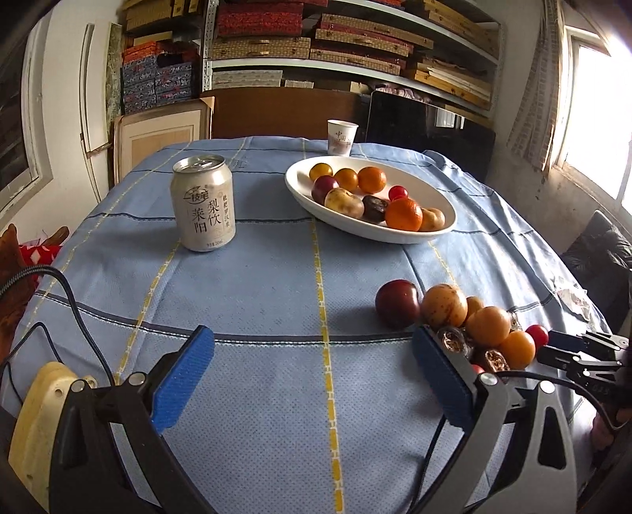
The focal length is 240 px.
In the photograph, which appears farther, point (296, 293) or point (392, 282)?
point (296, 293)

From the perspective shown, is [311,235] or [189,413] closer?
[189,413]

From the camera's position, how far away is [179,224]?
22.1 cm

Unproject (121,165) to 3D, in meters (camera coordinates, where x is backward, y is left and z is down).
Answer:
(-1.040, 1.147, -0.570)

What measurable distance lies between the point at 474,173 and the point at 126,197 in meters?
1.858

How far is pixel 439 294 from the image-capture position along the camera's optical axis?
190mm

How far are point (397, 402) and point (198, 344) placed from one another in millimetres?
135

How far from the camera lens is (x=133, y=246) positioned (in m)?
0.232

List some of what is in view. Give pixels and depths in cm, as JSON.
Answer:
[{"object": "dark red plum", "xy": [397, 304], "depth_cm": 18.0}, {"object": "drink can", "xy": [203, 203], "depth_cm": 20.5}, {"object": "paper cup", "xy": [341, 137], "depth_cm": 50.7}, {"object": "white plate", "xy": [442, 199], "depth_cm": 34.9}]

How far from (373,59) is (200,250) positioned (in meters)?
1.445

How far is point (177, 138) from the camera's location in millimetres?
1065

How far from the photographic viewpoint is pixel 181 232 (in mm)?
228

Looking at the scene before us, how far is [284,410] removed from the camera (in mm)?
134

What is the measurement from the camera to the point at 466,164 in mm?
1316

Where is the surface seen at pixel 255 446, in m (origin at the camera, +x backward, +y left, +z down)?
(-0.112, 0.034, 0.112)

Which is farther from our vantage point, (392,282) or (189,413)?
(392,282)

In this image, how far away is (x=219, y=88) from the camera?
3.407 ft

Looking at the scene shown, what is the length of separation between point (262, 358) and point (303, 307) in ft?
0.192
